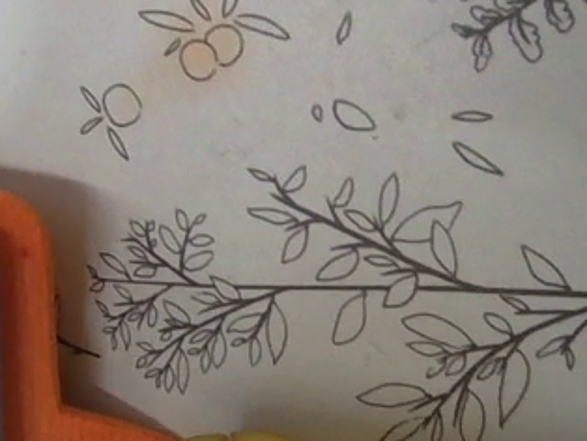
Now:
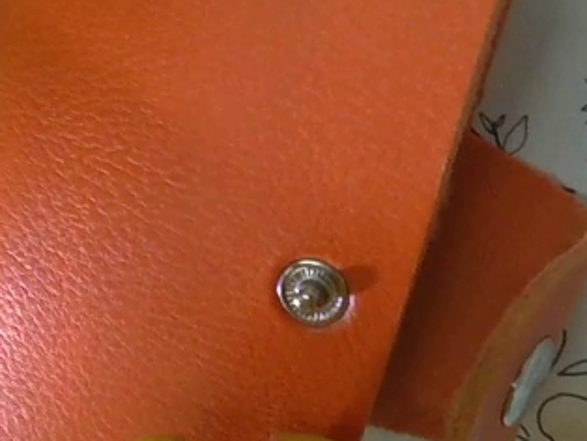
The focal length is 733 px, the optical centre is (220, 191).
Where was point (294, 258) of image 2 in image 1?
moved
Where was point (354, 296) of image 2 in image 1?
moved
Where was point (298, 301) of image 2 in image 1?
moved
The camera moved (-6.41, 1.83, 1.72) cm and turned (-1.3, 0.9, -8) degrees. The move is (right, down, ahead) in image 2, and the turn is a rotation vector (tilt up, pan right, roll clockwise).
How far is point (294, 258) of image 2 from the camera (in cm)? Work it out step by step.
Match in image 1: it moved, so can't triangulate
Depth by eye ~ 8.4 cm
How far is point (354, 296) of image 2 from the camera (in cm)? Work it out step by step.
Match in image 1: it moved, so can't triangulate
Depth by eye ~ 8.2 cm
